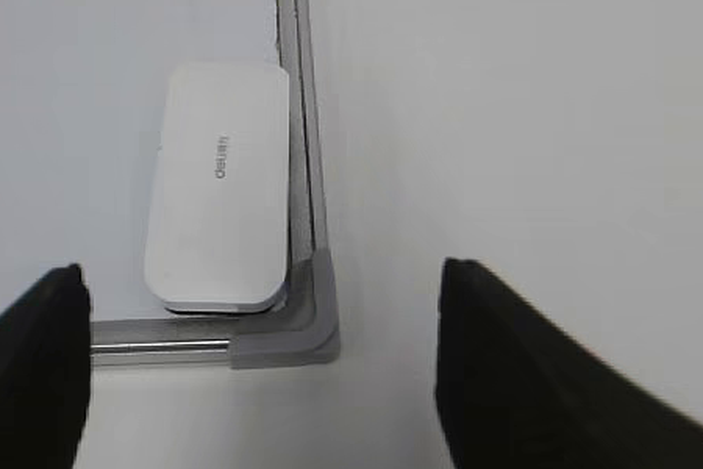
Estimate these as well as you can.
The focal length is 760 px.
Input: How far must the fingertips go to be at the eraser @ [217, 188]?
Output: My estimate: 9.2 in.
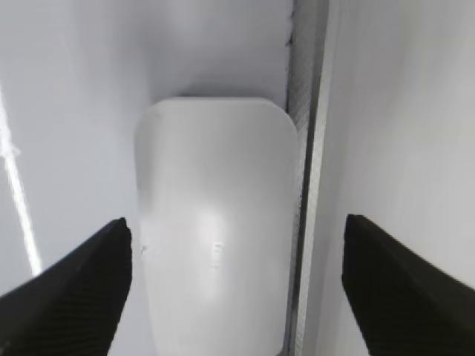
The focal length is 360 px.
Input: How far must the fingertips go to be at the frame rail @ [308, 186]?
Output: My estimate: 2.5 in.
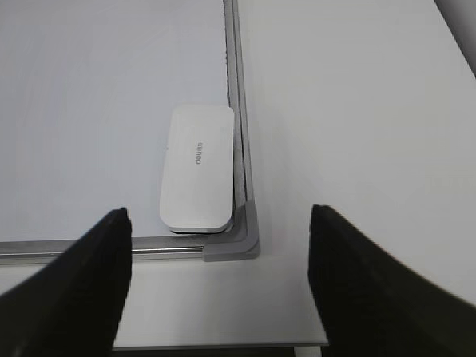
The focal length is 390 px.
Input: How far must the fingertips go to be at the eraser @ [199, 169]?
Output: My estimate: 9.2 in.
